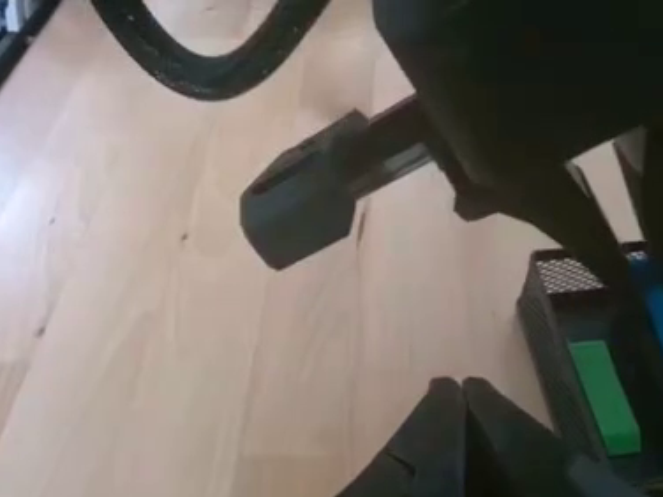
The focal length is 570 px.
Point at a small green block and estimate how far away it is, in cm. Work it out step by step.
Pixel: (591, 355)
Edge pixels: (587, 343), (628, 454)
Apparent size = sqrt((628 - 587)^2 + (454 - 343)^2) = 118 px
True size ≈ 4.9 cm
Distance from the camera = focal length * true size / apparent size = 570 * 4.9 / 118 = 23.7 cm
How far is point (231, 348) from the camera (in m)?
0.24
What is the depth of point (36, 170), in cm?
30.8
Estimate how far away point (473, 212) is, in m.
0.15
